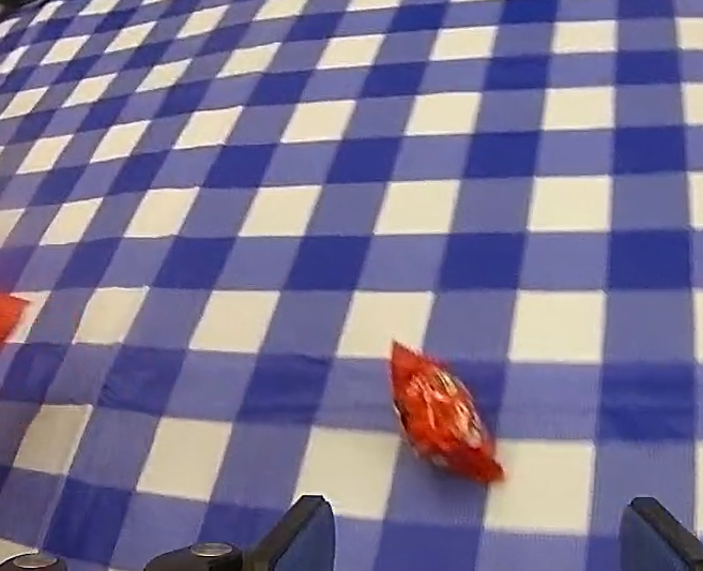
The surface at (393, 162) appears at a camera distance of 12.4 inches.
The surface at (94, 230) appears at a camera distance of 13.6 inches.
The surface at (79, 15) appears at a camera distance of 20.7 inches.
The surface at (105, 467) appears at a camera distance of 10.1 inches.
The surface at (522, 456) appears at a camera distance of 8.5 inches.
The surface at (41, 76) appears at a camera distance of 18.9 inches.
